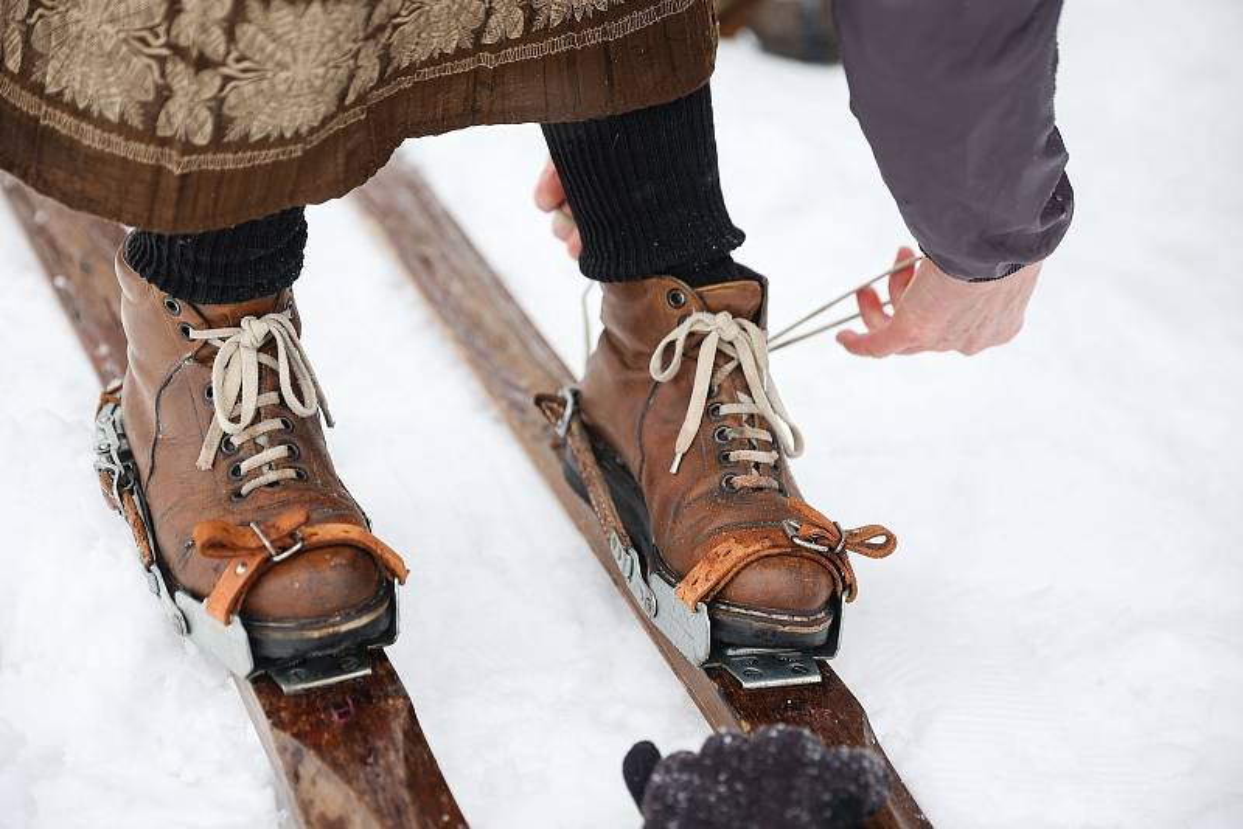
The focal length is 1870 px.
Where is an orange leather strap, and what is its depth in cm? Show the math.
Location: (785, 544)
Opposite edges: (678, 584), (892, 534)
Size in the image = √((892 - 678)² + (584 - 534)²) = 220 px
Physical size ≈ 14.0 cm
Depth = focal length × physical size / size in the image = 1870 × 14.0 / 220 = 119.0 cm
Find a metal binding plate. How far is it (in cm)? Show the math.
Location: (664, 606)
Opposite edges: (609, 533), (707, 657)
Size in the image = √((707 - 609)² + (657 - 533)²) = 158 px
Physical size ≈ 10.4 cm
Depth = focal length × physical size / size in the image = 1870 × 10.4 / 158 = 123.1 cm
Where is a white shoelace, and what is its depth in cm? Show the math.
Location: (249, 398)
Opposite edges: (252, 491), (263, 315)
Size in the image = √((263 - 252)² + (491 - 315)²) = 176 px
Physical size ≈ 11.2 cm
Depth = focal length × physical size / size in the image = 1870 × 11.2 / 176 = 119.0 cm
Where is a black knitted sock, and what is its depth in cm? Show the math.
Location: (648, 193)
Opposite edges: (600, 118), (707, 283)
Size in the image = √((707 - 600)² + (283 - 118)²) = 197 px
Physical size ≈ 13.0 cm
Depth = focal length × physical size / size in the image = 1870 × 13.0 / 197 = 123.4 cm
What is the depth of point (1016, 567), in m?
1.393
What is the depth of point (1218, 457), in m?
1.514
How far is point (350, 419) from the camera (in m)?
1.469
